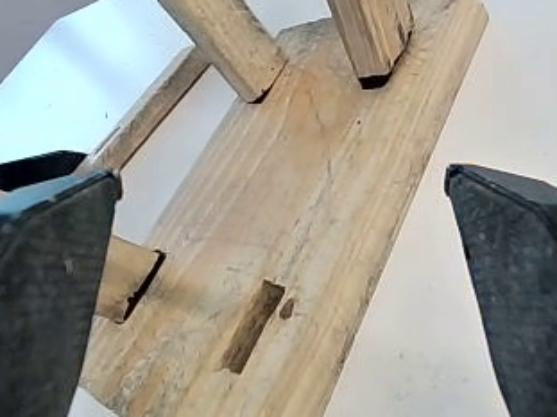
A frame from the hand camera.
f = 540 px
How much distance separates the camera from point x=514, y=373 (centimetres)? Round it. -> 8 cm.
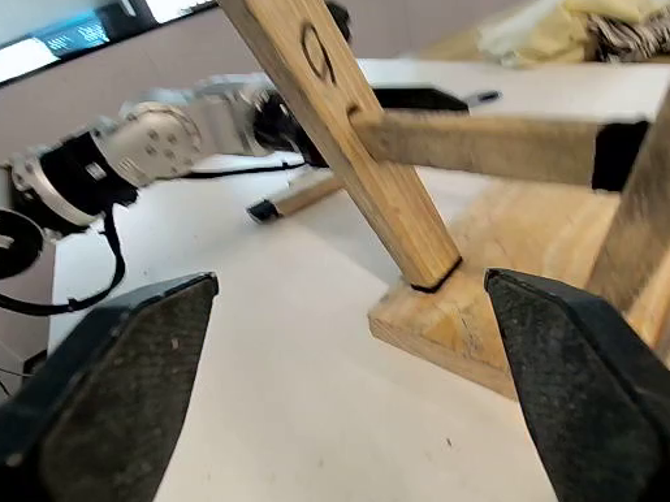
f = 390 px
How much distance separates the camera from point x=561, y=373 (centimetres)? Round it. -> 7 cm.
